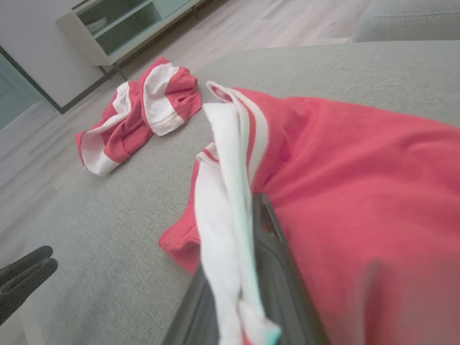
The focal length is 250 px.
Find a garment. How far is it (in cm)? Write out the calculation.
Location: (155, 103)
Endpoints: (79, 155), (192, 76)
Size in pixels = sqrt((192 - 79)^2 + (155 - 76)^2) = 138 px
Actual size: about 17.7 cm
Distance = focal length * actual size / size in pixels = 250 * 17.7 / 138 = 32.1 cm
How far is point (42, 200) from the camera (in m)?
1.20
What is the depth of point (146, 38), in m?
1.88
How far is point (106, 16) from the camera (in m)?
1.81
